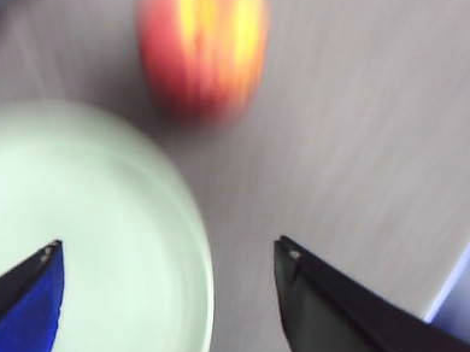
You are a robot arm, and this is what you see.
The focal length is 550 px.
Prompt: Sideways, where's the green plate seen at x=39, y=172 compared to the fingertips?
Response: Left 86 mm.

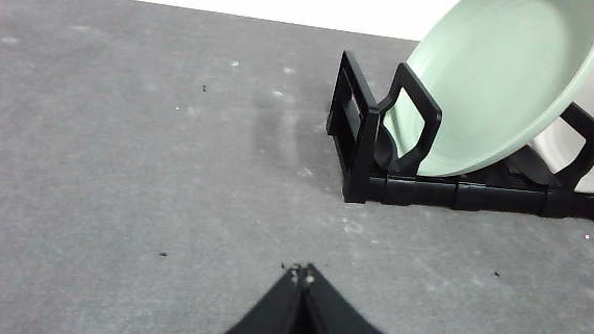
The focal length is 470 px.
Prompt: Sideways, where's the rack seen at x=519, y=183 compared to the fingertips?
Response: Right 180 mm.

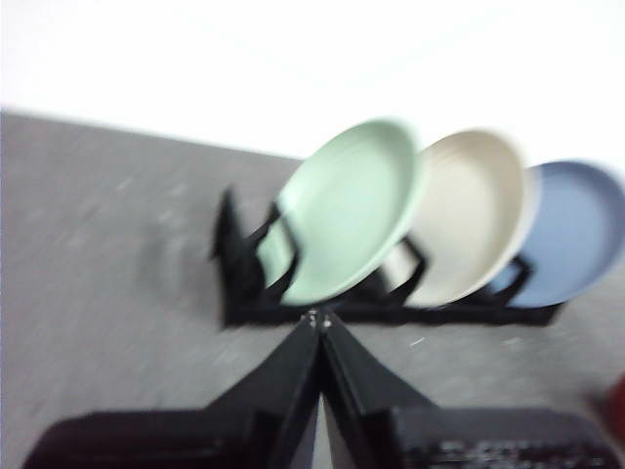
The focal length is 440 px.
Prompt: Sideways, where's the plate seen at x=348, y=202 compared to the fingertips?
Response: Right 27 mm.

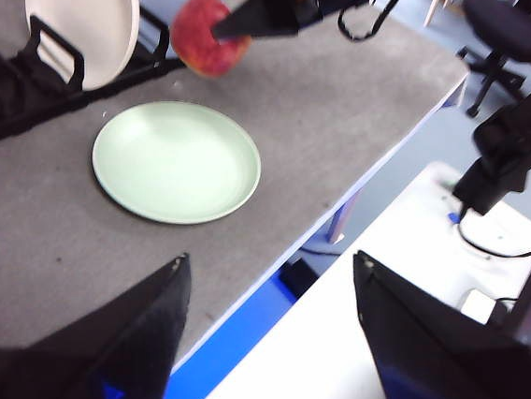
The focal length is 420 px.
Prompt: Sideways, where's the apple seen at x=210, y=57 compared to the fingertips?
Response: Left 70 mm.

